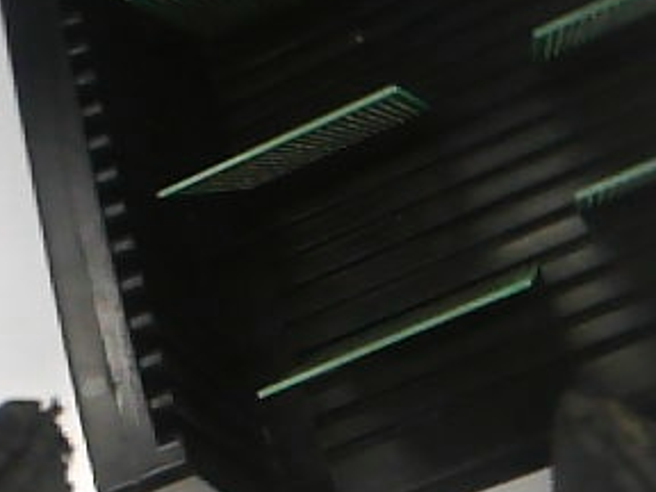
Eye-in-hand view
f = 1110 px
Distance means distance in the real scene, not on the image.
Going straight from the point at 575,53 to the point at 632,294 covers 7.0 centimeters.
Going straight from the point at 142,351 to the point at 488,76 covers 13.1 centimeters.
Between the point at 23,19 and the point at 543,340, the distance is 15.4 centimeters.
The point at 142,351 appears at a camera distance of 24.2 centimeters.
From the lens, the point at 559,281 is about 28.8 centimeters away.
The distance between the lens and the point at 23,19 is 28.0 centimeters.
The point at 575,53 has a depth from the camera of 30.7 centimeters.
